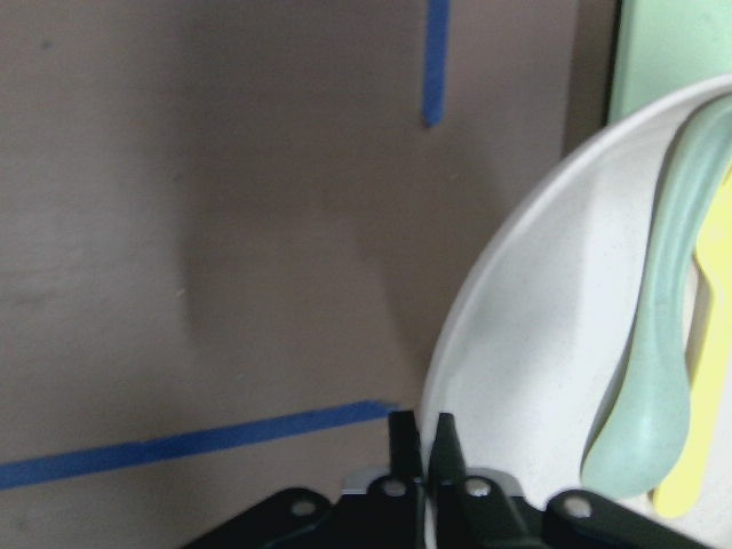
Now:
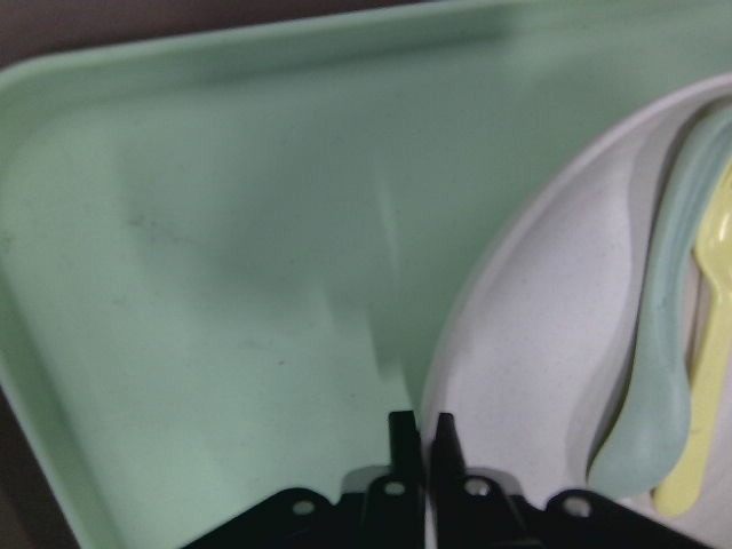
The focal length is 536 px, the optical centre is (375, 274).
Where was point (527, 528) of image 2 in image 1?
on the gripper
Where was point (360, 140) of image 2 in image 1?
out of view
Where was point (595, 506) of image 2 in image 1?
on the gripper
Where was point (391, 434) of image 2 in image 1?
on the gripper
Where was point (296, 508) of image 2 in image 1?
on the gripper
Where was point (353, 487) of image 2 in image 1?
on the gripper
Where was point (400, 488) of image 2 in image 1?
on the gripper
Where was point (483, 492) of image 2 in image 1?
on the gripper
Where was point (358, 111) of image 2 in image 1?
out of view
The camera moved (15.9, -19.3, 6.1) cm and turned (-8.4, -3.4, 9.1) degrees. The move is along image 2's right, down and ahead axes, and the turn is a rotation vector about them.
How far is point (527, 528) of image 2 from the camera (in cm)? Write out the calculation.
Match in image 1: it moves with the camera, so can't triangulate
Estimated depth ≈ 9.9 cm
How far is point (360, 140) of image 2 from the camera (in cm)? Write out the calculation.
Match in image 1: out of view, so can't triangulate
Estimated depth ≈ 15.9 cm
